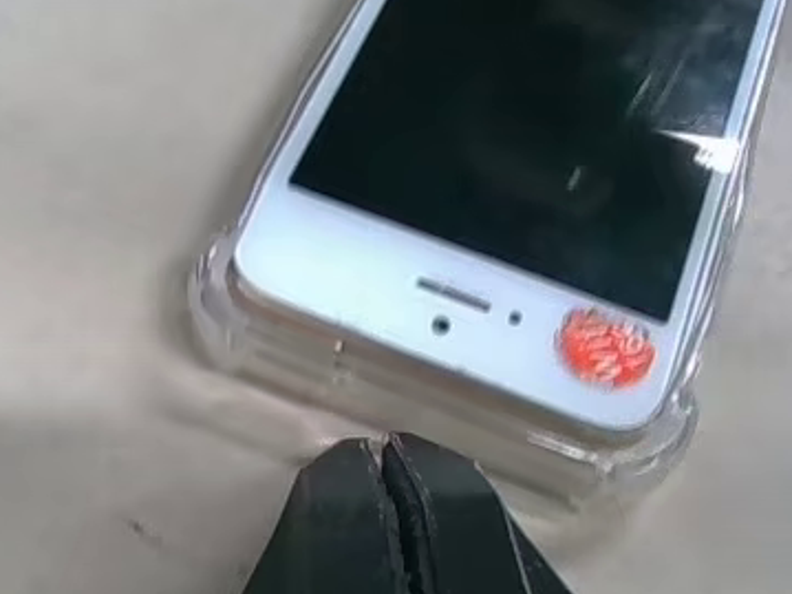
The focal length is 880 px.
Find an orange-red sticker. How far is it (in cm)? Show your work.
Position in the image: (609, 349)
Edges: (560, 332), (649, 371)
Apparent size = √((649 - 560)² + (371 - 332)²) = 97 px
True size ≈ 1.2 cm
Distance = focal length × true size / apparent size = 880 × 1.2 / 97 = 10.9 cm
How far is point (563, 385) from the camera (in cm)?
10.3
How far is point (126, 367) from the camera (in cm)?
10.8
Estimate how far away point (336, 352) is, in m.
0.11
